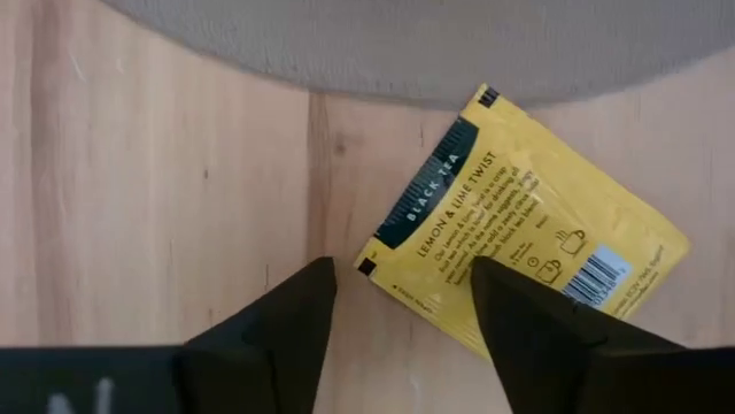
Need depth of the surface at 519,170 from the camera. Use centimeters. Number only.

10.6

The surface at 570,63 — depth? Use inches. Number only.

4.3

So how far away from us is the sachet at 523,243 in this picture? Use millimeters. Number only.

106

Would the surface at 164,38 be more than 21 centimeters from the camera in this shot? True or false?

false

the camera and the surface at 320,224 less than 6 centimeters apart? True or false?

false

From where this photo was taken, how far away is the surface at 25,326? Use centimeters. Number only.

10.4

